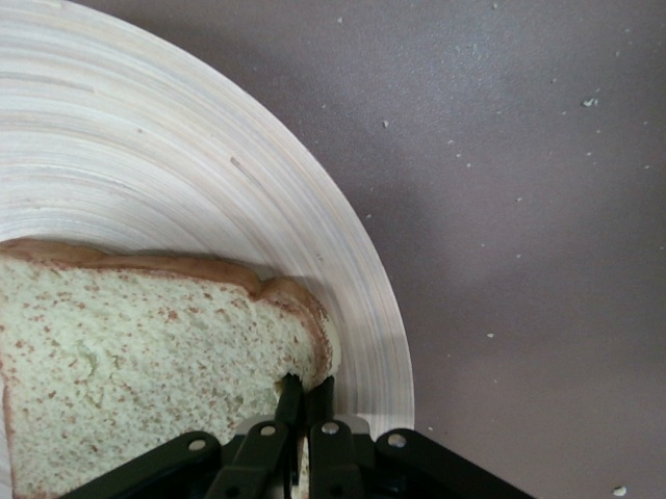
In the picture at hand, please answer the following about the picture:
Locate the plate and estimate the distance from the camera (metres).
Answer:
(187, 177), 0.146 metres

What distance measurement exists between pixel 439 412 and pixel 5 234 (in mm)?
207

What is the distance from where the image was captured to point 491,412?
196 millimetres

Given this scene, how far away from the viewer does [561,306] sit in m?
0.184

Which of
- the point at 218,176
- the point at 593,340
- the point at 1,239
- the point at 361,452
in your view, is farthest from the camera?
the point at 593,340

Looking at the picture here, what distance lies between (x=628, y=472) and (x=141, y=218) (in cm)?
26.1

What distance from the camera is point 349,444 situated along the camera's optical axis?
11.0cm

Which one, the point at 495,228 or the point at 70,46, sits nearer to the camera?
the point at 70,46

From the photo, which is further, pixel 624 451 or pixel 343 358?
pixel 624 451

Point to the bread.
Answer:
(146, 352)

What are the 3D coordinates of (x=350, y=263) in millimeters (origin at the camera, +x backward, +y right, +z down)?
(-146, 5, 4)

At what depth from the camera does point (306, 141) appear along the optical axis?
0.170 metres

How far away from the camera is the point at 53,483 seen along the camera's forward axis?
0.181m

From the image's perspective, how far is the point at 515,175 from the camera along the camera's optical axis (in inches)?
6.76

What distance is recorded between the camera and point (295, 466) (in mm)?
128

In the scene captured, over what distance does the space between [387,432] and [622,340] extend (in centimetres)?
14.1

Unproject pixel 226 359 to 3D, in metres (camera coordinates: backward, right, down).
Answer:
(-0.154, -0.042, 0.041)

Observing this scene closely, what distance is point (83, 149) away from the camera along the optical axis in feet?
0.482

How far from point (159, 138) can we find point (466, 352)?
15.9 cm
